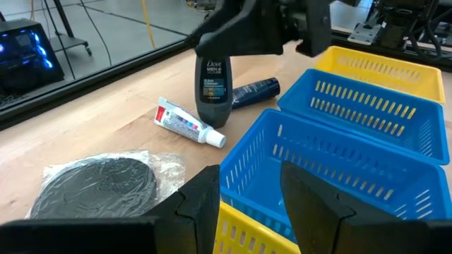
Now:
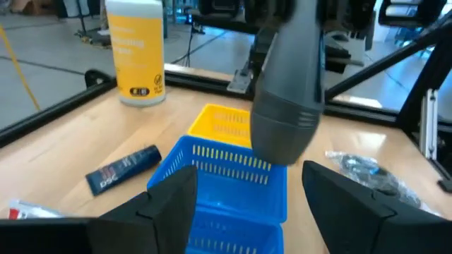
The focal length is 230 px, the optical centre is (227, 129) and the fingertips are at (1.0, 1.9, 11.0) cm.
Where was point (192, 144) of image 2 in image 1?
[317, 80]
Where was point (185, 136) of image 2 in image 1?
[312, 70]
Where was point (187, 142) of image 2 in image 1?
[313, 76]
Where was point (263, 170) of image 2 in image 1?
[401, 118]
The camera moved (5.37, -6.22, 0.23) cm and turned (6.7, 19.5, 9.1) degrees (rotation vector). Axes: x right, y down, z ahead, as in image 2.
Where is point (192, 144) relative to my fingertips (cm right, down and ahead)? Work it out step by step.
Same point in image 1: (317, 80)
Lens distortion: small
Without the rotation = (317, 80) rotated by (-6.7, -19.5, -9.1) degrees = (228, 103)
Parallax in y = 103 - 144 = -41 px
Pixels from centre = 103 - 129 = -26 px
Depth = (focal length × move down - pixels from centre × move ahead) / parallax = (230 × (-6.22) - (-26) × 0.23) / (-41) = (-1430.6 - (-5.98)) / (-41) = -1424.62 / (-41) = 34.7 cm
Right of the camera = (x - centre x) × depth / focal length = (192 - 227) × 34.7 / 230 = -5.3 cm
Down from the camera = (y - centre y) × depth / focal length = (144 - 129) × 34.7 / 230 = 2.3 cm
From the fingertips = (right, down, depth) - fingertips = (-5.3, 2.3, 34.7) - (1.0, 1.9, 11.0) = (-6.3, 0.4, 23.7) cm
If I closed now, would that point be between the fingertips? no
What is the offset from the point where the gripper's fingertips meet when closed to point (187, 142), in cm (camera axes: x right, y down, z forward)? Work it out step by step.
Same point in image 1: (313, 76)
Lens distortion: small
Without the rotation = (313, 76) rotated by (-6.7, -19.5, -9.1) degrees = (224, 100)
Parallax in y = 100 - 142 = -42 px
Pixels from centre = 100 - 129 = -29 px
Depth = (focal length × move down - pixels from centre × move ahead) / parallax = (230 × (-6.22) - (-29) × 0.23) / (-42) = (-1430.6 - (-6.67)) / (-42) = -1423.93 / (-42) = 33.9 cm
Right of the camera = (x - centre x) × depth / focal length = (187 - 227) × 33.9 / 230 = -5.9 cm
Down from the camera = (y - centre y) × depth / focal length = (142 - 129) × 33.9 / 230 = 1.9 cm
From the fingertips = (right, down, depth) - fingertips = (-5.9, 1.9, 33.9) - (1.0, 1.9, 11.0) = (-6.9, 0.0, 22.9) cm
If I closed now, would that point be between the fingertips? no
